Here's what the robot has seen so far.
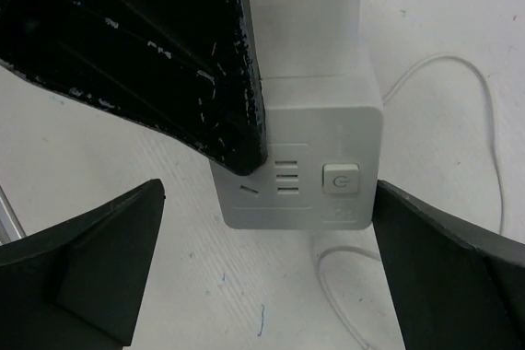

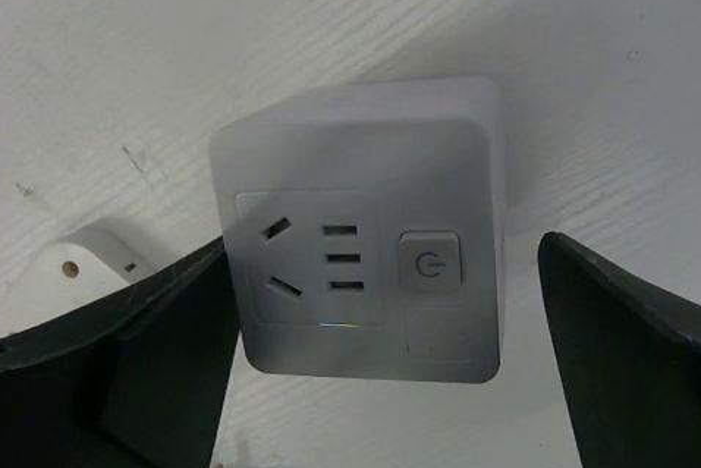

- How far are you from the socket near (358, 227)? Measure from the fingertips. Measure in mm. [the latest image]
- 32 millimetres.
